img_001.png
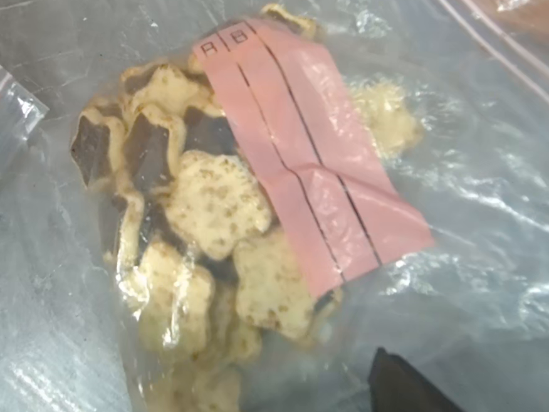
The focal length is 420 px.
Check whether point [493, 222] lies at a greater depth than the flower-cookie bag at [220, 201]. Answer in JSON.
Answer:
{"result": true}
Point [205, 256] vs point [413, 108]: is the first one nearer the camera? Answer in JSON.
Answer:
{"result": true}
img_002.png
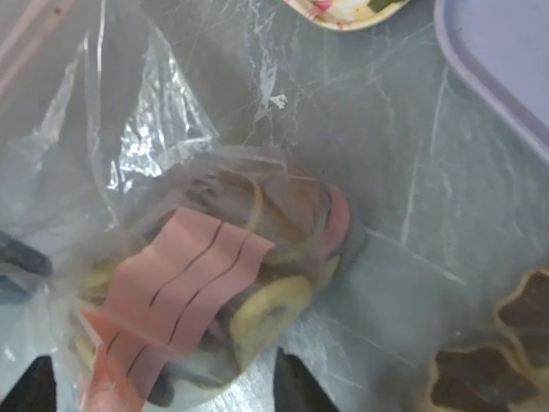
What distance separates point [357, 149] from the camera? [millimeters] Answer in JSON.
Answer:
{"result_mm": 183}
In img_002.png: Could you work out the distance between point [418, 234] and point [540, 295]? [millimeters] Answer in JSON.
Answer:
{"result_mm": 36}
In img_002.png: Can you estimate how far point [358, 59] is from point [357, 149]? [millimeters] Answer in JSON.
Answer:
{"result_mm": 37}
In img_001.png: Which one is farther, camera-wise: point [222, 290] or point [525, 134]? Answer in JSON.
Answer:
{"result": "point [525, 134]"}
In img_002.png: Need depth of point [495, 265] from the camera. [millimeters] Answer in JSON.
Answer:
{"result_mm": 169}
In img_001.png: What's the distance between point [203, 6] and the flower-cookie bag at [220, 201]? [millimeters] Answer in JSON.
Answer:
{"result_mm": 94}
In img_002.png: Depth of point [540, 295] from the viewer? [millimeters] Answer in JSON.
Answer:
{"result_mm": 154}
